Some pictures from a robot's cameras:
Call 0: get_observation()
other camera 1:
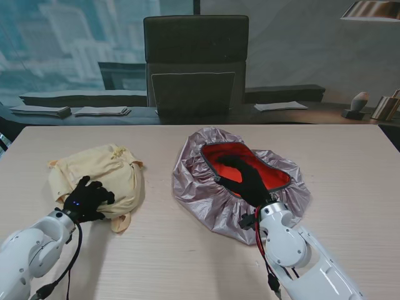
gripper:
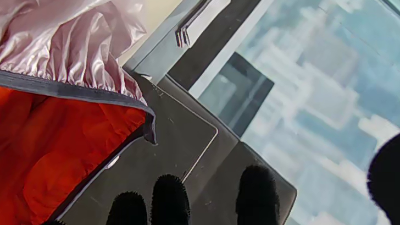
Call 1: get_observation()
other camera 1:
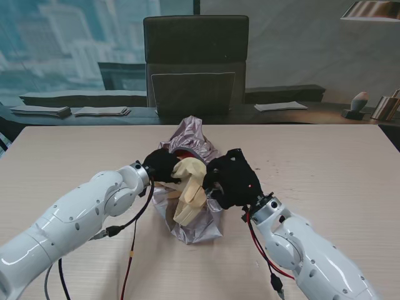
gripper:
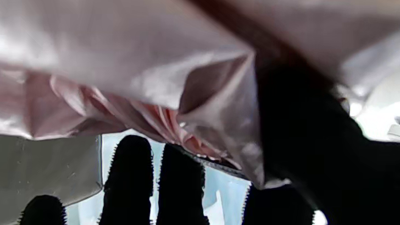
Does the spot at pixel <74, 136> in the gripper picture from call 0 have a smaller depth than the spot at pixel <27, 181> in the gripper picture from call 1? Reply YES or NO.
YES
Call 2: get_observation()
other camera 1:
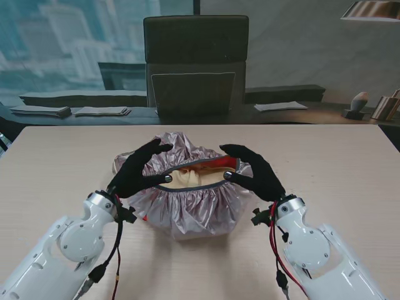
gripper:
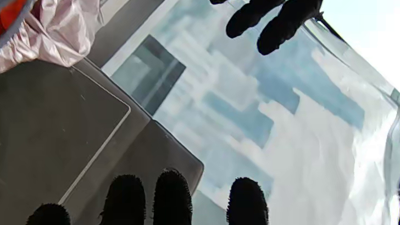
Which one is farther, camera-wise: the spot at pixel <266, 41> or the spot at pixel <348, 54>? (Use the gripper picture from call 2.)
spot at pixel <348, 54>
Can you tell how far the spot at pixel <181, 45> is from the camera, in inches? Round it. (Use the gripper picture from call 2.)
31
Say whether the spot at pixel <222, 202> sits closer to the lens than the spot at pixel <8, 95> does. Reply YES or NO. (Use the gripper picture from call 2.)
NO
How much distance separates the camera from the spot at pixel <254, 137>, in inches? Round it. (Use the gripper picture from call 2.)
30
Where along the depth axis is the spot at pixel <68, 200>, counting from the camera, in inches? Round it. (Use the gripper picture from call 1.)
22
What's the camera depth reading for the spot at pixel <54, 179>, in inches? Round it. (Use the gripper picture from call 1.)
21
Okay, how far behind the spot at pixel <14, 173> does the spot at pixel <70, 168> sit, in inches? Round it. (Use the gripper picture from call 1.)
3
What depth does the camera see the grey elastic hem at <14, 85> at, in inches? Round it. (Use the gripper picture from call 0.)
7
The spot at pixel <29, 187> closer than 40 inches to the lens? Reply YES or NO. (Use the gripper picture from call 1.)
YES
